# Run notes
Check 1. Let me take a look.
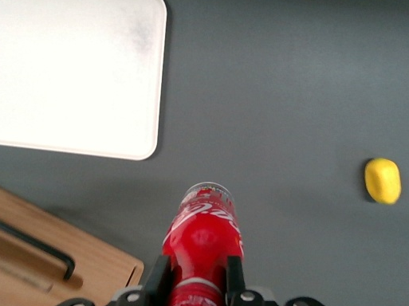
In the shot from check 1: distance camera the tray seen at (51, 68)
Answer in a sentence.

The z-distance from the camera to the tray seen at (51, 68) is 20.1 inches.

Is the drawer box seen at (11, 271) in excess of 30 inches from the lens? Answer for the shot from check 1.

nope

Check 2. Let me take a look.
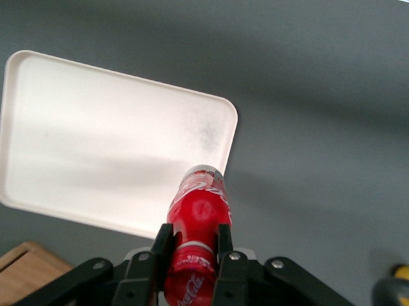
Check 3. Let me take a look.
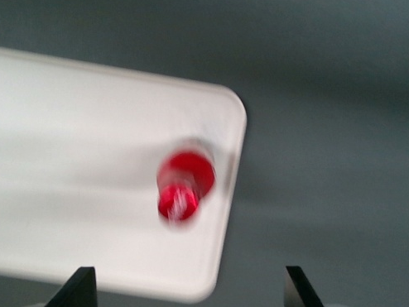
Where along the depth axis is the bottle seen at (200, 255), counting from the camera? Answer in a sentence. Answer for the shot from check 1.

The camera sees the bottle seen at (200, 255) at a depth of 6.0 inches.

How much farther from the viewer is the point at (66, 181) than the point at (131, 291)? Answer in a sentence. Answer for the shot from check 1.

How much farther the point at (66, 181) is than the point at (131, 291) from the camera: 17.0 inches.

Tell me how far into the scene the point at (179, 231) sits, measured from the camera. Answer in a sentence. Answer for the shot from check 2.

In camera coordinates, the point at (179, 231) has a depth of 6.1 inches.

